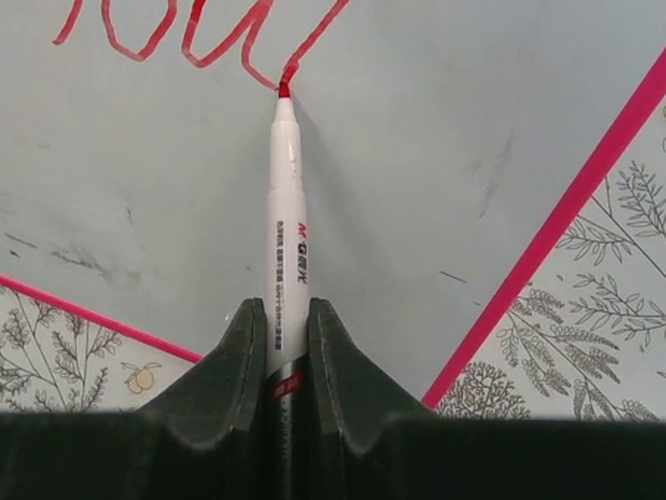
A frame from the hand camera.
Is the spot at (364, 308) or is the spot at (570, 488) the farther one from the camera?
spot at (364, 308)
Give me the depth of the spot at (276, 311). Use cm. Just the number.
12.7
Need depth of the spot at (6, 210) from the camera. Use cm. Just the number.
21.7
How far away from the viewer does the spot at (582, 308) sit? Use cm. Just the number.
25.2
